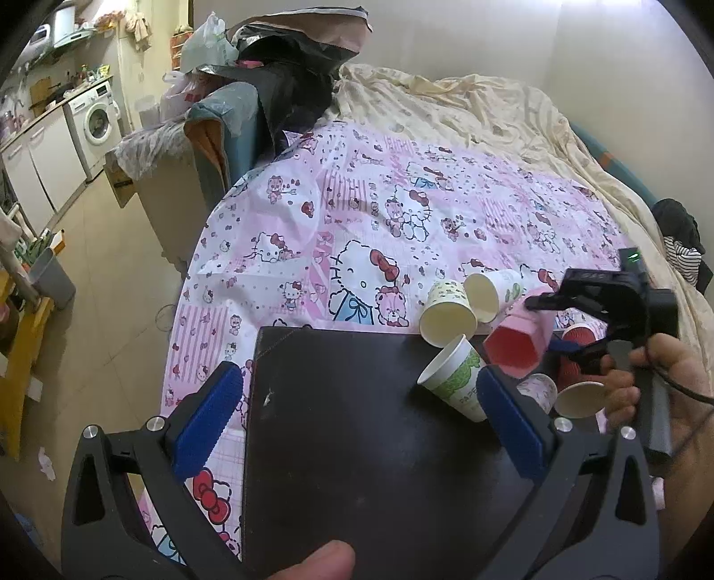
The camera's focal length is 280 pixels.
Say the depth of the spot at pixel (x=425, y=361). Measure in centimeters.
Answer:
31.7 cm
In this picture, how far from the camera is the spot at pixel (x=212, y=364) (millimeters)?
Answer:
278 mm
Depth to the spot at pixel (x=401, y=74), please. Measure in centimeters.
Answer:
111.5 cm
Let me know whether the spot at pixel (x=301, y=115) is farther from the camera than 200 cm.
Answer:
No
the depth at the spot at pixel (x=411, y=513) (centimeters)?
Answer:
20.4 cm
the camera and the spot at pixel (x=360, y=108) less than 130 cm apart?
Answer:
Yes
